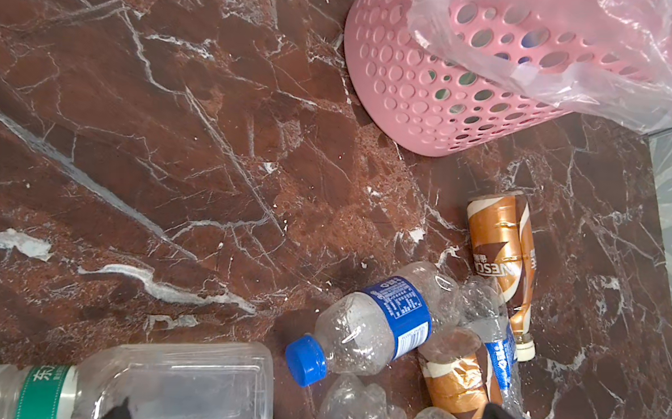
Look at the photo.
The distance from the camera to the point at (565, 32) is 0.237 meters.
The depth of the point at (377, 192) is 0.391 meters.
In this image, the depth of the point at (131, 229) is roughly 0.261 meters.
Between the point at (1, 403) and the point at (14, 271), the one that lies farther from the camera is the point at (14, 271).
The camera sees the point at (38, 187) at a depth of 0.236 meters.
